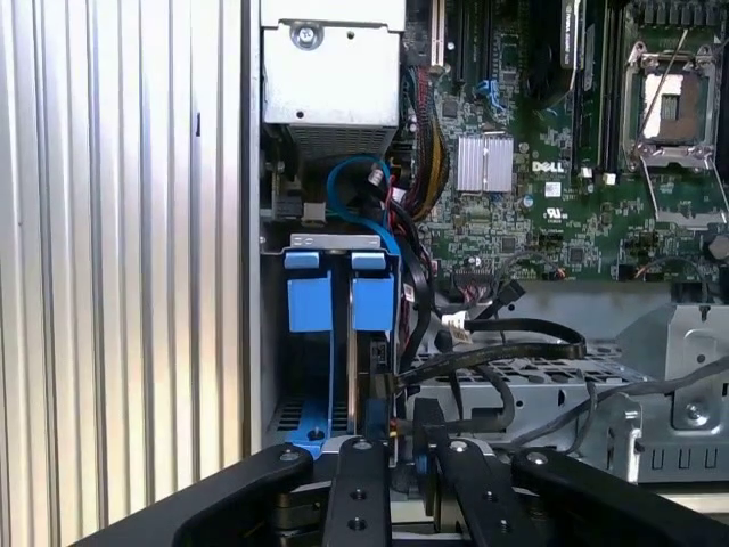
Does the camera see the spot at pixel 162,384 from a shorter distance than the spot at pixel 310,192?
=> no
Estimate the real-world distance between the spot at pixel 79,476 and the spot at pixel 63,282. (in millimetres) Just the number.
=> 163
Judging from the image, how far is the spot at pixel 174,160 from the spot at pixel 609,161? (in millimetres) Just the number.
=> 344
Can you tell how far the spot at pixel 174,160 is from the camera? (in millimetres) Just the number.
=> 360
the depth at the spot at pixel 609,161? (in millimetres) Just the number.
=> 347
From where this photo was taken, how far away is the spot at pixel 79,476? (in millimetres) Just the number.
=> 372
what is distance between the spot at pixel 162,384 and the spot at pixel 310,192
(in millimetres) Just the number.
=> 217
